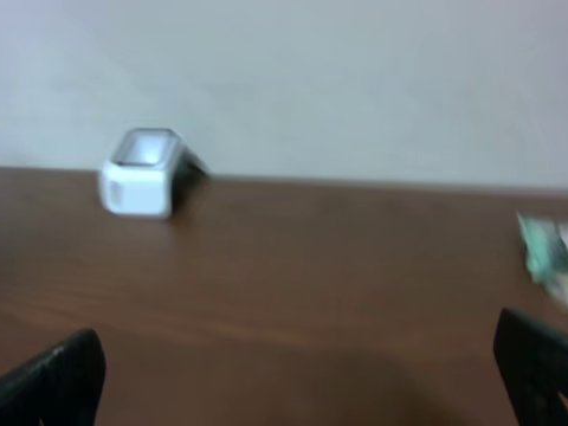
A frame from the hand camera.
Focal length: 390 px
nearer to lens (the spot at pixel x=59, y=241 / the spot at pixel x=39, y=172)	the spot at pixel x=59, y=241
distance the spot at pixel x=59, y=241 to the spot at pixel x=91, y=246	4.5 cm
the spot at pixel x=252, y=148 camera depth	61.8 cm
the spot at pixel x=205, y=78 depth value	57.3 cm
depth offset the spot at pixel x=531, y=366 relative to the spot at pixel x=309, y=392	-20.8 cm
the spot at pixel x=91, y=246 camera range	45.1 cm
